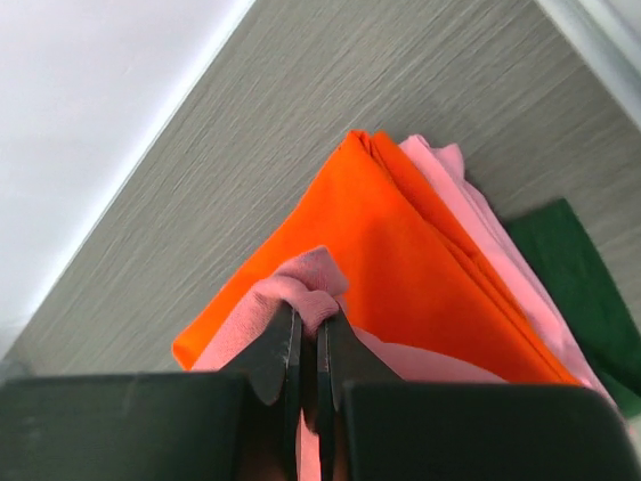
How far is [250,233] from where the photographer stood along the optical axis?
1.417 feet

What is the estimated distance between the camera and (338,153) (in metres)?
0.257

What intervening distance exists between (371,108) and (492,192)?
0.112m

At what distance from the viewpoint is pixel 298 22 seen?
372mm

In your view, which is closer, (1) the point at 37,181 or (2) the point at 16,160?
(2) the point at 16,160

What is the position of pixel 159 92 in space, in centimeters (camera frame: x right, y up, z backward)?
(-16.3, 14.9, -45.4)

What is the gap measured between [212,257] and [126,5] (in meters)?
0.235

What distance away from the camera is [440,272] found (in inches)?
8.85

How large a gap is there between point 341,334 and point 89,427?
0.077m

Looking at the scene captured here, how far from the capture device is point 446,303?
0.223m

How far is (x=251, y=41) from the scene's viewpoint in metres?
0.401

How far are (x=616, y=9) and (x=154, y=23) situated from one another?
0.339 m

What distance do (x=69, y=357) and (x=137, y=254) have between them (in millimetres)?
268

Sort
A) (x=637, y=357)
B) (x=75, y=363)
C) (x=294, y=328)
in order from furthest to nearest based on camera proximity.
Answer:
(x=75, y=363) → (x=637, y=357) → (x=294, y=328)

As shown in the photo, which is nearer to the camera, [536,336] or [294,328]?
[294,328]

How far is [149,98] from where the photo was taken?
0.454 m

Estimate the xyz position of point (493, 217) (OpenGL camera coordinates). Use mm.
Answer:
(101, 14, -260)

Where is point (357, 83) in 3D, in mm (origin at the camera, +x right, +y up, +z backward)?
(29, 122, -349)

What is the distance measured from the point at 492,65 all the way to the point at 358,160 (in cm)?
12.4

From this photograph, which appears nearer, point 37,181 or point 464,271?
point 464,271

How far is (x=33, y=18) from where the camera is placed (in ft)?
1.069

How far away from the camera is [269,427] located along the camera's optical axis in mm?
63

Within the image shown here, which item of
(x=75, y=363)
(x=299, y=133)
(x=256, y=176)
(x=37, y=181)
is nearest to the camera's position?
(x=299, y=133)
